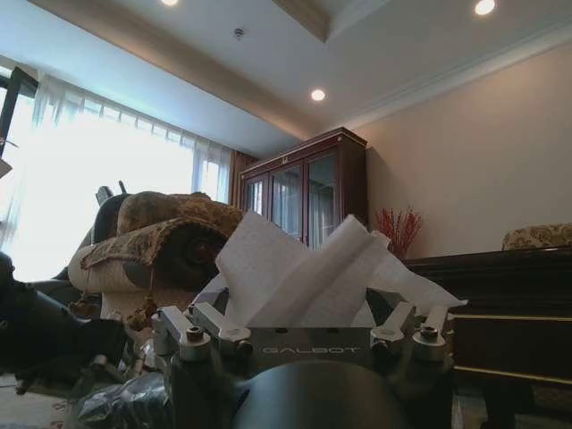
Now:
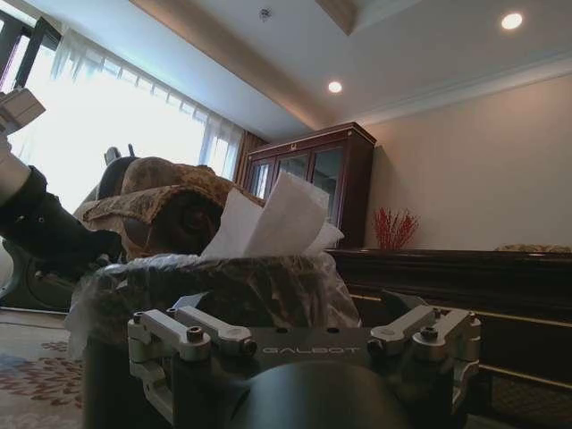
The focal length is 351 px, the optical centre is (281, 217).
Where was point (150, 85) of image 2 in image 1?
[134, 119]
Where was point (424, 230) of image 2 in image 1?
[430, 225]
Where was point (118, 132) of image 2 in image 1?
[107, 170]
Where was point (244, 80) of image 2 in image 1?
[227, 101]
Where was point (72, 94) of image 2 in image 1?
[56, 138]
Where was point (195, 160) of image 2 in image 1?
[187, 188]
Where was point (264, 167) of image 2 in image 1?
[258, 184]
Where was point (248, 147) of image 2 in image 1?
[240, 166]
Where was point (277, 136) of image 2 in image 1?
[267, 151]
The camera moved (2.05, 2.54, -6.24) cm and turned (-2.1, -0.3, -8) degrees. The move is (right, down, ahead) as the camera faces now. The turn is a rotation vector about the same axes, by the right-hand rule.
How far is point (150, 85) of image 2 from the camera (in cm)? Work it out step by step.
Match in image 1: (134, 119)
Lens distortion: small
Corrected for the turn = (134, 119) rotated by (2.1, 0.3, 8) degrees = (150, 86)
Disparity in y = 86 - 85 = 1 px, too small to triangulate
Depth by eye: about 366.9 cm
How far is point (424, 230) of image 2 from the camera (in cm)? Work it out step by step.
Match in image 1: (430, 225)
Lens distortion: small
Corrected for the turn = (430, 225) rotated by (2.1, 0.3, 8) degrees = (430, 233)
Disparity in x = 430 - 424 = 6 px, too small to triangulate
Depth by eye: about 298.3 cm
